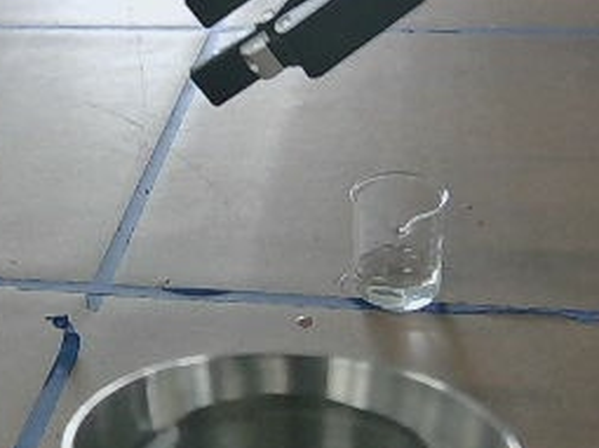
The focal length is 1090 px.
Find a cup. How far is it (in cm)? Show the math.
Location: (395, 277)
Endpoints: (353, 239), (439, 243)
Apparent size = sqrt((439 - 353)^2 + (243 - 239)^2) = 86 px
Actual size: about 4.5 cm
Distance from the camera = focal length * actual size / apparent size = 1090 * 4.5 / 86 = 57.0 cm
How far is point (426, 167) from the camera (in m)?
0.71
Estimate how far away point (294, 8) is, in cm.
46.3
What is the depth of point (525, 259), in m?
0.61
